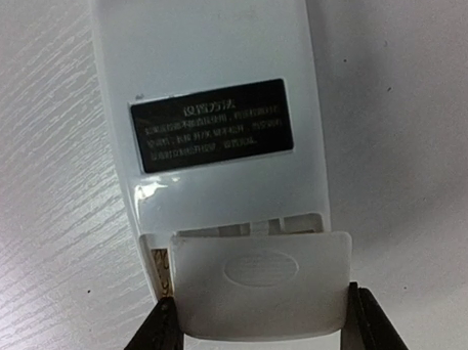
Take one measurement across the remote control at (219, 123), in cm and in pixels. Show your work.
True size ≈ 5.2 cm
Opposite edges: (111, 144), (319, 105)
Size in the image = √((319 − 111)² + (144 − 105)²) = 212 px
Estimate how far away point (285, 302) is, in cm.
8.8
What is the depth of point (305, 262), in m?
0.088
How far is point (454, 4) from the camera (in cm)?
9.6
